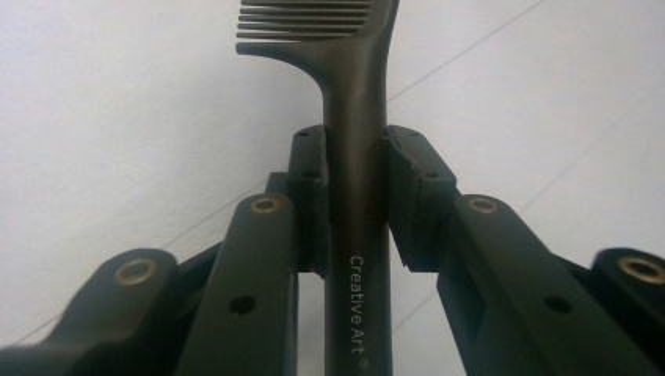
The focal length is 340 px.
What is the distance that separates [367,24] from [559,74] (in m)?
0.181

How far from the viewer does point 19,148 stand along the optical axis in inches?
6.36

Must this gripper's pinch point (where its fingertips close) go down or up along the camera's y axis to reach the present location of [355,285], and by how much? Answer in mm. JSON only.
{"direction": "down", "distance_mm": 31}

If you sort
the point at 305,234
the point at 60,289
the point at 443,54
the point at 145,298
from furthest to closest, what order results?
the point at 443,54, the point at 60,289, the point at 305,234, the point at 145,298

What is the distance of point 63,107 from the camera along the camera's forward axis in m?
0.170

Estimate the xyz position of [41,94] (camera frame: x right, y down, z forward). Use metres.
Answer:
(-0.147, -0.047, 0.171)

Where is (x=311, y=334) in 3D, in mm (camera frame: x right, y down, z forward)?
(-10, 65, 151)

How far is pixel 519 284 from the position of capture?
5.7 centimetres

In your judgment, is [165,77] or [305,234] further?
[165,77]

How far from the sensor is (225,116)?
17.9 cm

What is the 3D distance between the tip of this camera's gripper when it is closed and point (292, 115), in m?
0.088

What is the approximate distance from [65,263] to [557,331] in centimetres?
18.1

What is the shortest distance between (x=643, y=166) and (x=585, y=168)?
0.038 metres

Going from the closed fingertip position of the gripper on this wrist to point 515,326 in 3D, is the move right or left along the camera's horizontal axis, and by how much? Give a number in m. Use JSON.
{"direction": "right", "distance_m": 0.024}

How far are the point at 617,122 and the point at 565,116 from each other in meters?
0.034

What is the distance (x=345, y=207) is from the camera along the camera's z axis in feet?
0.318

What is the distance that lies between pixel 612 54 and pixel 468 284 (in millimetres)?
247

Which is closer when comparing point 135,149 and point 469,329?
point 469,329

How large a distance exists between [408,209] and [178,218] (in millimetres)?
119

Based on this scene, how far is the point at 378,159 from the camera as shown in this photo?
99mm

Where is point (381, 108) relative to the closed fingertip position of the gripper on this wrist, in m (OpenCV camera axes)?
(0.010, -0.019, -0.008)

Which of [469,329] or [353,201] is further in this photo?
[353,201]

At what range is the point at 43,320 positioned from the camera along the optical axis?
14.1 cm

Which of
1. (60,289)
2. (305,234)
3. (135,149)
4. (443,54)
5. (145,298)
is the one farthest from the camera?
(443,54)

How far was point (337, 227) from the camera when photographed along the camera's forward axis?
0.317 feet

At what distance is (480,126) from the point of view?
196 mm

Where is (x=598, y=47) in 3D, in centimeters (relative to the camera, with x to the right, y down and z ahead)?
(17.7, -9.4, 22.5)
